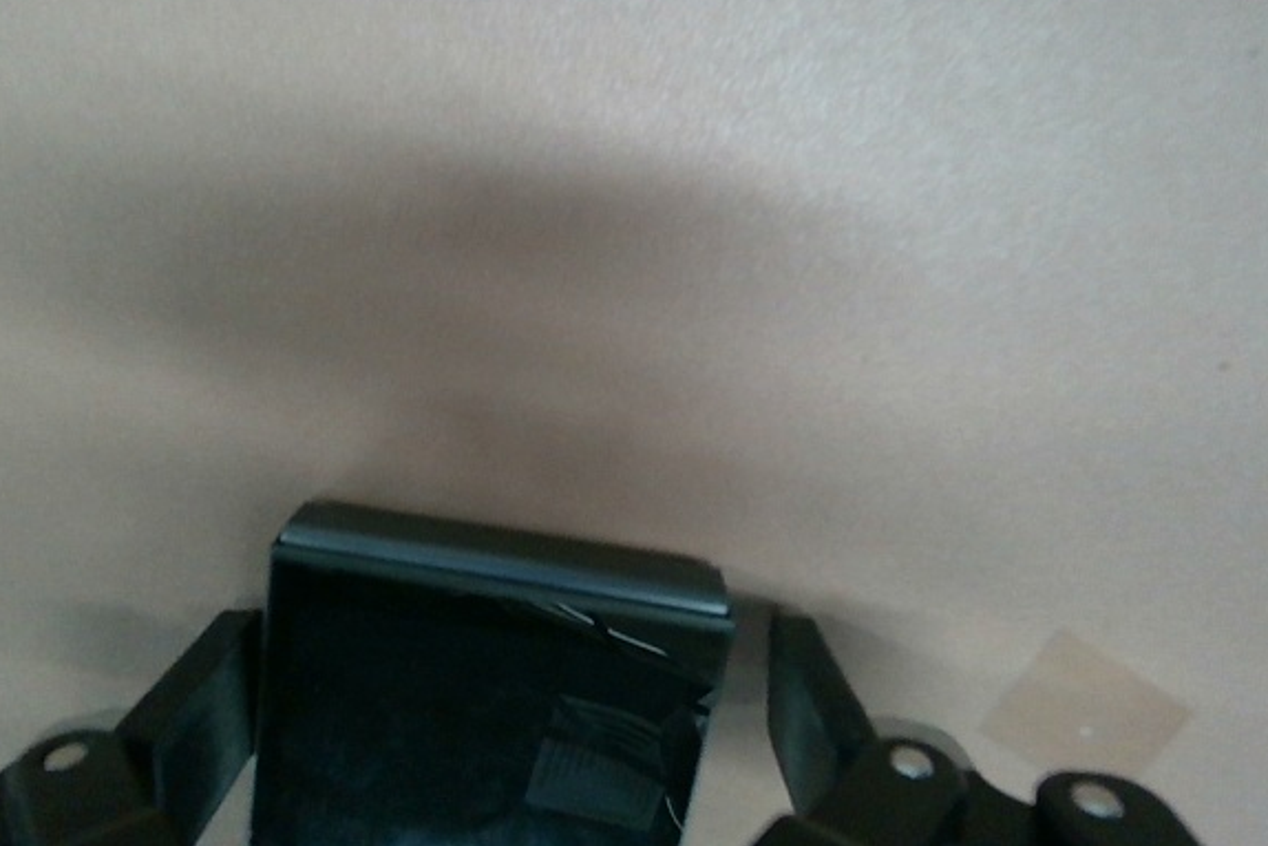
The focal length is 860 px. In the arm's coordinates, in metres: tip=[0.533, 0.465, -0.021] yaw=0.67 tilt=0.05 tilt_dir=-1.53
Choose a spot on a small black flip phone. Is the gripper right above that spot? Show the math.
Small black flip phone: pixel (498, 677)
Spot straight below the gripper: (525, 634)
Error right in the image ≈ -0.001 m
Error up in the image ≈ 0.010 m, ignoring height (the point only appears below the landing spot because of the viewpoint)
Image right, in the arm's axes = (cos(yaw), sin(yaw)) = (cos(0.67), sin(0.67)) = (0.784, 0.621)
Image up, in the arm's axes = (-sin(yaw), cos(yaw)) = (-0.621, 0.784)
Move = error right * image right + error up * image up = -0.001 * (0.784, 0.621) + 0.010 * (-0.621, 0.784) = (-0.007, 0.007) m
Target = tip + move = (0.533, 0.465) + (-0.007, 0.007) = (0.526, 0.472) m
Distance to move = sqrt((-0.007)^2 + 0.007^2) = 0.010 m
Lined up (within 0.02 m)? 0.010 < 0.02, so yes
